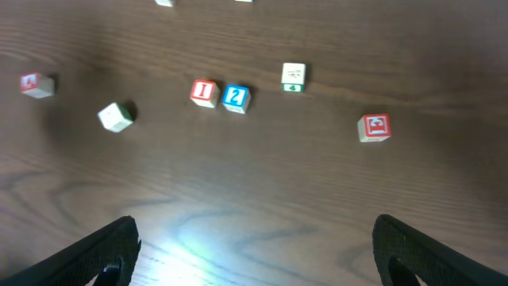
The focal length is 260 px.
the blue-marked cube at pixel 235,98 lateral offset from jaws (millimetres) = left 25
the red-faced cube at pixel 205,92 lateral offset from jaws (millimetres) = left 68
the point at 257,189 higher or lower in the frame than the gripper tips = higher
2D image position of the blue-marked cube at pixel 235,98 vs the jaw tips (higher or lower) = higher
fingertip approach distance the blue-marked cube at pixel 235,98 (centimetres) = 27.8
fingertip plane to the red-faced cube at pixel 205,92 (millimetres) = 290
